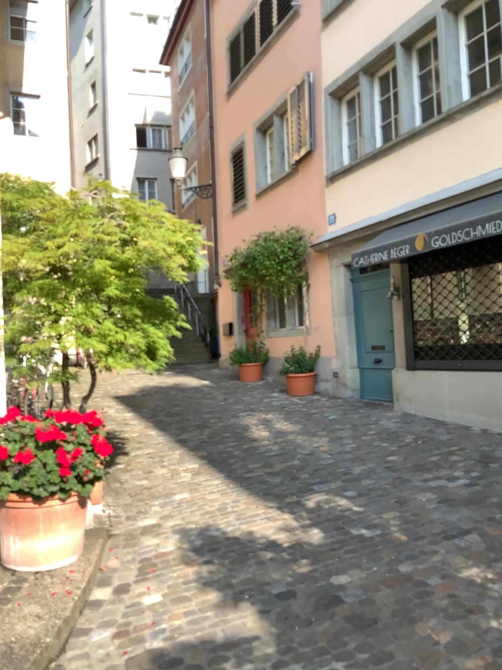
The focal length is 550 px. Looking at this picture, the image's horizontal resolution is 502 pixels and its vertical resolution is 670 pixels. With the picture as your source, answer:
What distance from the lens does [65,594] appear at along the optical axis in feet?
8.87

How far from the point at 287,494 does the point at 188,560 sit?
1256mm

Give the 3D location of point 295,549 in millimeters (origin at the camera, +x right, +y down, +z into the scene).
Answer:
(257, 1283, 3287)

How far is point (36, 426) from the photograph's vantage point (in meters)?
2.95

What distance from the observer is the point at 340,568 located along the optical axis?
9.88 ft

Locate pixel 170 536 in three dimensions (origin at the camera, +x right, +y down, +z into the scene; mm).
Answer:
(-528, 1307, 3564)

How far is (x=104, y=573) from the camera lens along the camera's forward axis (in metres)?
3.08

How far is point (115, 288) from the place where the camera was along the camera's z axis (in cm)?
358

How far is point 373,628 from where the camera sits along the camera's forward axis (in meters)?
2.43

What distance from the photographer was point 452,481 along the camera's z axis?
4.34 meters

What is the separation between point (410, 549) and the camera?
318 cm

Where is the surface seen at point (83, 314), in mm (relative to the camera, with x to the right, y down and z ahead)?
(-1079, -122, 3553)

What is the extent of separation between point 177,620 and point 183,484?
6.90ft

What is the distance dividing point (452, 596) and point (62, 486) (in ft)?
6.67

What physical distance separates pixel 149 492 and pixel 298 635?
7.60ft

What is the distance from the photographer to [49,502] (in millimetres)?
2936
